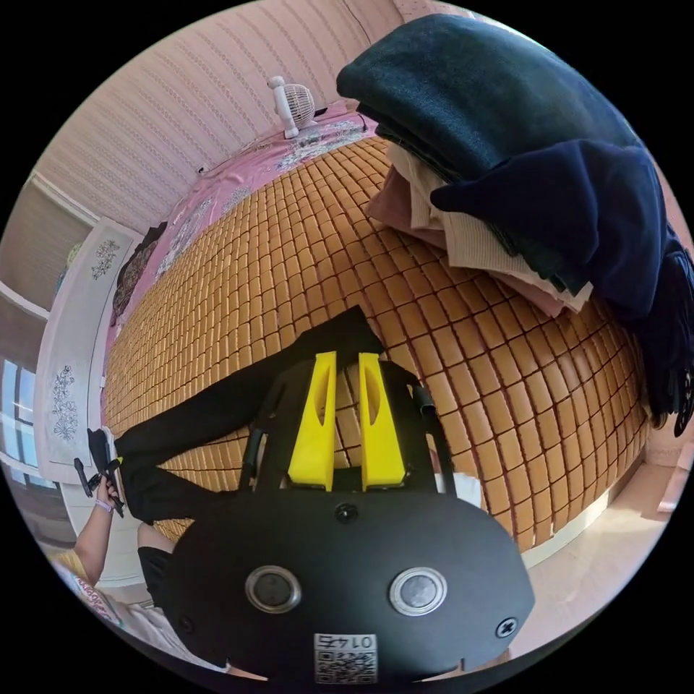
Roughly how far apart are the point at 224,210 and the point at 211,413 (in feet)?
1.652

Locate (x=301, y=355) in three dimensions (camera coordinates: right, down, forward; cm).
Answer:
(-4.8, 0.1, 20.1)

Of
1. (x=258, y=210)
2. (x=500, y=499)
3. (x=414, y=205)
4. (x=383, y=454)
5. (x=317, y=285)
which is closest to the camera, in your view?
(x=383, y=454)

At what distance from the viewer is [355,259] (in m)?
0.212

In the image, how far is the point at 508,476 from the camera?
0.118 meters

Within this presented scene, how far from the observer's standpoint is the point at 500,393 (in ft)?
0.452

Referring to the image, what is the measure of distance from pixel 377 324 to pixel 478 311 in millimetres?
94

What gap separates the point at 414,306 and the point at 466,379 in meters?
0.079

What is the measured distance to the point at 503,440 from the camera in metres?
0.128

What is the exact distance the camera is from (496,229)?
0.333ft

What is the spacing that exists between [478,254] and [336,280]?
0.468ft

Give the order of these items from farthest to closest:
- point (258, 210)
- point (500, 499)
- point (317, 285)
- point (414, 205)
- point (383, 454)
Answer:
point (258, 210) → point (317, 285) → point (414, 205) → point (500, 499) → point (383, 454)

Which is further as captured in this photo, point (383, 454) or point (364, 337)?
point (364, 337)

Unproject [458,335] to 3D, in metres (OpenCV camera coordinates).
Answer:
(0.094, -0.016, 0.160)

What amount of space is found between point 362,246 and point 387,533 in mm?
245

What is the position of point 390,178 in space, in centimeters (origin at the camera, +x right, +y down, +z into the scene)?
(4.3, -18.3, 16.3)

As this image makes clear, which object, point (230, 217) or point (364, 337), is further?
point (230, 217)

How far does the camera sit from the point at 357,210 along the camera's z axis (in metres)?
0.233

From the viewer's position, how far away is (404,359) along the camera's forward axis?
0.170 m

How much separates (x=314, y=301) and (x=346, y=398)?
10.9 centimetres

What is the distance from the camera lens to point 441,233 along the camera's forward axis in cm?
16.2

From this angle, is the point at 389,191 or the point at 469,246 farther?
the point at 389,191

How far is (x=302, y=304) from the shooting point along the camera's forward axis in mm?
218
